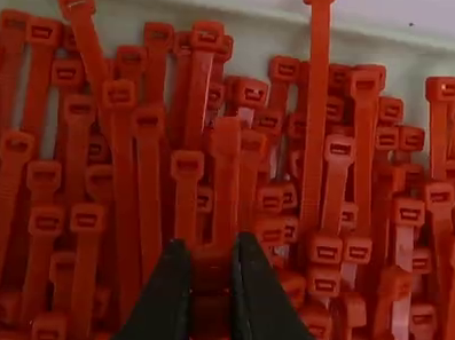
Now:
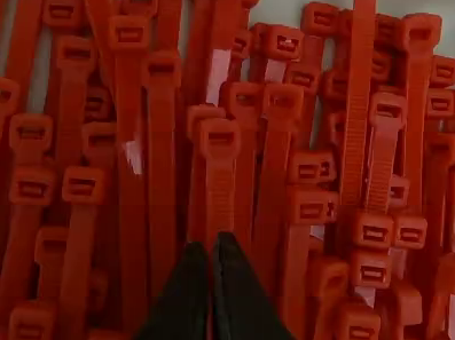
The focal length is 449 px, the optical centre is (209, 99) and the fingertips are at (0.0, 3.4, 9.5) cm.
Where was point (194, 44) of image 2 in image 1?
[176, 95]
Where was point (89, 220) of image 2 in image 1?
[93, 247]
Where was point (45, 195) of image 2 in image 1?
[57, 227]
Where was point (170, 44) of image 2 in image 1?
[156, 97]
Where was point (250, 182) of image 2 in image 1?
[223, 212]
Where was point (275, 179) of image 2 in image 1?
[244, 209]
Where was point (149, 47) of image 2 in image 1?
[138, 102]
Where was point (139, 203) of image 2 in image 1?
[133, 232]
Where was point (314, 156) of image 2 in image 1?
[277, 188]
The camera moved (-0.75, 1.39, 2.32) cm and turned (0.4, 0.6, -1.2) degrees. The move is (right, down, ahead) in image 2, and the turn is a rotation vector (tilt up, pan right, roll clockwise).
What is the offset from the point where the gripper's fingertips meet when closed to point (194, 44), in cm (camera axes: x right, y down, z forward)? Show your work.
Same point in image 1: (176, 95)
Lens distortion: small
Without the rotation = (176, 95) rotated by (-0.4, -0.6, 1.2) degrees = (171, 97)
Disparity in y = 97 - 44 = 53 px
Pixels from centre = 97 - 99 = -2 px
Depth = (focal length * move down - pixels from centre * move ahead) / disparity = (449 * 1.39 - (-2) * 2.32) / 53 = (624.11 - (-4.64)) / 53 = 628.75 / 53 = 11.9 cm
Right of the camera = (x - centre x) * depth / focal length = (194 - 209) * 11.9 / 449 = -0.4 cm
Down from the camera = (y - centre y) * depth / focal length = (44 - 99) * 11.9 / 449 = -1.5 cm
Offset = (right, down, depth) - fingertips = (-0.4, -1.5, 11.9) - (0.0, 3.4, 9.5) = (-0.4, -4.9, 2.4) cm
Between the fingers? no
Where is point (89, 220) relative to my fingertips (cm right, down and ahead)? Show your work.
Same point in image 1: (93, 247)
Lens distortion: small
Without the rotation = (93, 247) rotated by (-0.4, -0.6, 1.2) degrees = (85, 248)
Disparity in y = 248 - 220 = 28 px
Pixels from centre = 248 - 99 = 149 px
Depth = (focal length * move down - pixels from centre * move ahead) / disparity = (449 * 1.39 - 149 * 2.32) / 28 = (624.11 - 345.68) / 28 = 278.43 / 28 = 9.9 cm
Right of the camera = (x - centre x) * depth / focal length = (89 - 209) * 9.9 / 449 = -2.6 cm
Down from the camera = (y - centre y) * depth / focal length = (220 - 99) * 9.9 / 449 = 2.7 cm
Offset = (right, down, depth) - fingertips = (-2.6, 2.7, 9.9) - (0.0, 3.4, 9.5) = (-2.6, -0.7, 0.4) cm
Between the fingers? maybe
